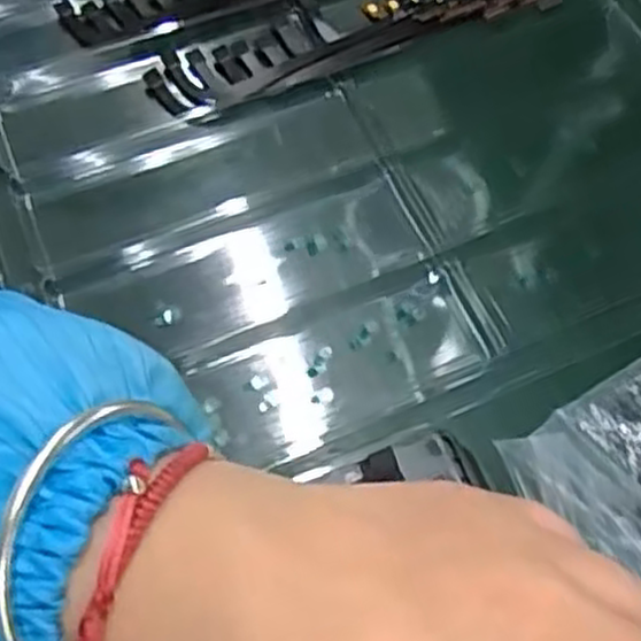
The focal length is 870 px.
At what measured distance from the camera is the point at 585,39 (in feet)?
1.08

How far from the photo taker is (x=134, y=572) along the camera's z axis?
175 mm

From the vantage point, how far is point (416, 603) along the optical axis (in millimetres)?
170

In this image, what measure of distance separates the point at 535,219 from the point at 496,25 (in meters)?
0.09

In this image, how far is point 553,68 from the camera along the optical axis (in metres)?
0.32

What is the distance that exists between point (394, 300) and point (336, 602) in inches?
5.12

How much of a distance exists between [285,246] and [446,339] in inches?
2.44

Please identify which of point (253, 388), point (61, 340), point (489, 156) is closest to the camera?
point (61, 340)

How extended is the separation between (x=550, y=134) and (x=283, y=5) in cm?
11.5

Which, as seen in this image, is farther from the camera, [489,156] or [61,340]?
[489,156]

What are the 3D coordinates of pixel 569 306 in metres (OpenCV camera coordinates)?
(0.082, -0.005, 0.287)

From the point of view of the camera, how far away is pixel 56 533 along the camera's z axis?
0.18 meters

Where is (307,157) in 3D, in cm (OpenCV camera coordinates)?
(-0.5, -5.8, 30.7)

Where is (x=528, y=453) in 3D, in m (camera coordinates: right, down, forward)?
(0.059, 0.037, 0.249)

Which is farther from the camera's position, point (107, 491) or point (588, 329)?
point (588, 329)

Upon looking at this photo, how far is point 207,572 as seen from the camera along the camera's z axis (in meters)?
0.18

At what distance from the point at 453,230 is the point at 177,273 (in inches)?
3.68

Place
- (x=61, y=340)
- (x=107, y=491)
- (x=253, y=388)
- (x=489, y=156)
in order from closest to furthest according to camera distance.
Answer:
(x=107, y=491) < (x=61, y=340) < (x=253, y=388) < (x=489, y=156)

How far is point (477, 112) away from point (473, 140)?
1.3 cm

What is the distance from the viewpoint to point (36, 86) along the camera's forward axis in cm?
32.0

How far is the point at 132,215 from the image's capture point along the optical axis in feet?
0.99

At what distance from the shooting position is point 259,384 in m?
0.28

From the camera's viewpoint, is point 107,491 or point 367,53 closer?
point 107,491
